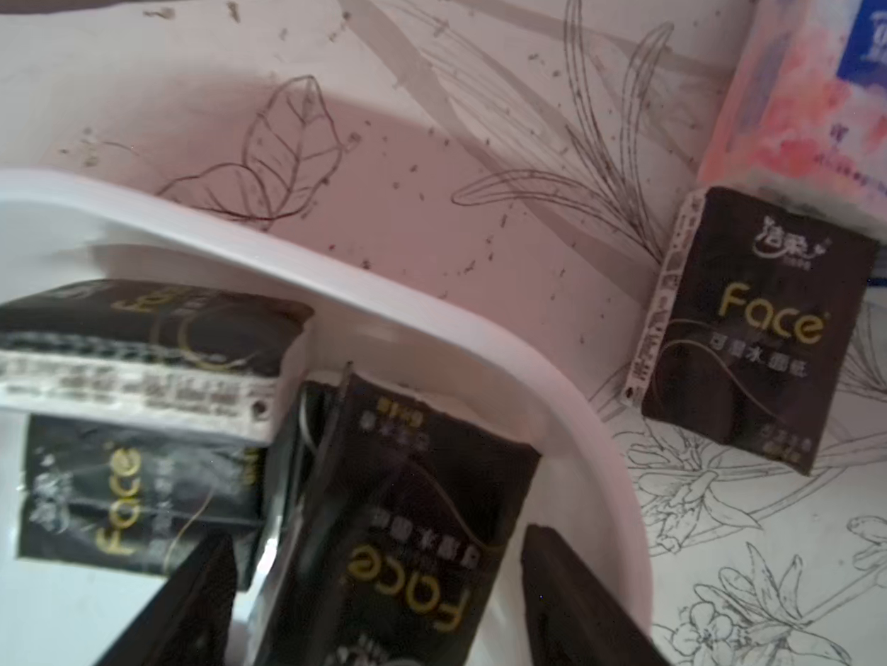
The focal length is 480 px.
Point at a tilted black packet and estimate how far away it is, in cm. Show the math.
Pixel: (418, 457)
Edges: (297, 528), (488, 598)
Size in pixels = √((488 − 297)² + (598 − 528)²) = 203 px
Actual size ≈ 4.2 cm
Distance = focal length × actual size / size in pixels = 480 × 4.2 / 203 = 9.9 cm
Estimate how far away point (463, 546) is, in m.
0.100
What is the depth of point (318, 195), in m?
0.148
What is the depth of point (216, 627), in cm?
8.6
